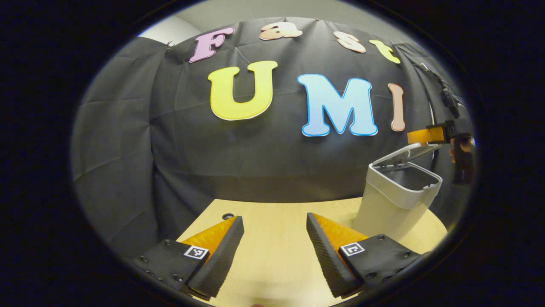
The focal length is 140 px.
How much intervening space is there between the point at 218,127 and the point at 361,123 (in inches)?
27.07

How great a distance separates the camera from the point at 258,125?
59.0 centimetres

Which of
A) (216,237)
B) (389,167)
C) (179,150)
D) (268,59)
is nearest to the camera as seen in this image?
(216,237)

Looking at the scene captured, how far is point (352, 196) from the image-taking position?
24.63 inches

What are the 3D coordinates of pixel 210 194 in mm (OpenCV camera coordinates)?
(-366, 254, 709)

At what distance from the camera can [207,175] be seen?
67.5 centimetres

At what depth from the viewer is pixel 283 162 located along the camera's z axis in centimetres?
61.6

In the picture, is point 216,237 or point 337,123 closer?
point 216,237

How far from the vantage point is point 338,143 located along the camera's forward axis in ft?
1.859

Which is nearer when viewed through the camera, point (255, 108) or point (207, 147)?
point (255, 108)

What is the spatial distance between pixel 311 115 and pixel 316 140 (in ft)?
0.420

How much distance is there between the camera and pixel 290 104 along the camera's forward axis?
556 millimetres

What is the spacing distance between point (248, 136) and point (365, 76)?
716 millimetres

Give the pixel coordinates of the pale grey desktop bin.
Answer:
(394, 200)

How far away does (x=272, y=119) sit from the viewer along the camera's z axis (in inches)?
22.76

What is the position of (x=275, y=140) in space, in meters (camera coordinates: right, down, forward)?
(0.012, -0.082, 0.597)

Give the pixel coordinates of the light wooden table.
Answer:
(272, 260)

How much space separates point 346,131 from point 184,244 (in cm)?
66.4

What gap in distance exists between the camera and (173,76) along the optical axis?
561 millimetres
